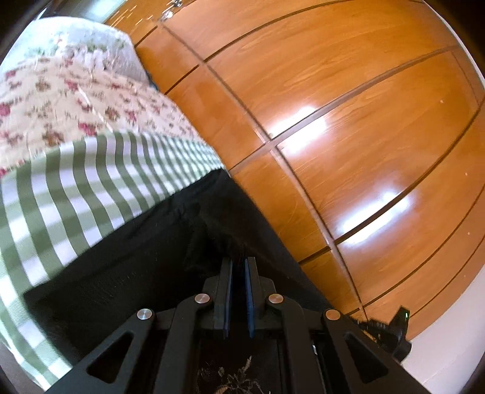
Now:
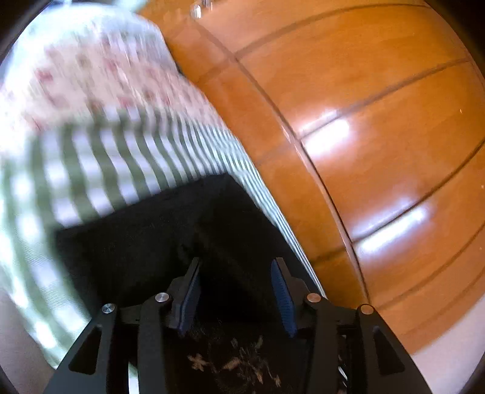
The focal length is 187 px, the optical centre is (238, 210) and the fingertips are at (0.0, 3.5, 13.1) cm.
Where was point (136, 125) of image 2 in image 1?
[95, 154]
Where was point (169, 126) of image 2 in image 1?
[132, 149]
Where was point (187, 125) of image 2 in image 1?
[154, 143]
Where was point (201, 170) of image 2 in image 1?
[170, 190]
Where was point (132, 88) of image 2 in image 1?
[94, 110]
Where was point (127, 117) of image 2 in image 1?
[84, 148]
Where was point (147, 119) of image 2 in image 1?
[107, 146]
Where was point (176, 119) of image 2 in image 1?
[141, 139]
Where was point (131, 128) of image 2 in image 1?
[91, 159]
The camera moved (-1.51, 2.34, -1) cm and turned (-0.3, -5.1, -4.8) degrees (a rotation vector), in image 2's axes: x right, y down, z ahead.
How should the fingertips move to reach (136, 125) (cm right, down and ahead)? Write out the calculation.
Match in image 1: (95, 154)
Lens distortion: too large to triangulate
Depth ≈ 15.5 cm
Right of the camera ≈ -10.4 cm
Down from the camera ≈ -8.7 cm
Offset = (right, down, depth) - fingertips = (-10.4, -8.7, 15.5) - (0.0, 3.5, 13.1) = (-10.4, -12.2, 2.4) cm
If I closed now, would that point be between the fingertips? no
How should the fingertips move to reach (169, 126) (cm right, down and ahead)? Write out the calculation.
Match in image 1: (132, 149)
Lens distortion: noticeable, but triangulation still works here
With the camera's turn undone = (132, 149) rotated by (0.3, 5.1, 4.8) degrees = (158, 143)
Shift in y = 143 - 126 = 17 px
Pixels from centre = 143 - 210 = -67 px
Depth = (focal length × move down - pixels from centre × move ahead) / shift = (187 × 2.34 - (-67) × (-1)) / 17 = (437.58 - 67) / 17 = 370.58 / 17 = 21.8 cm
Right of the camera ≈ -9.1 cm
Down from the camera ≈ -11.2 cm
Offset = (right, down, depth) - fingertips = (-9.1, -11.2, 21.8) - (0.0, 3.5, 13.1) = (-9.1, -14.7, 8.7) cm
If I closed now, would that point be between the fingertips? no
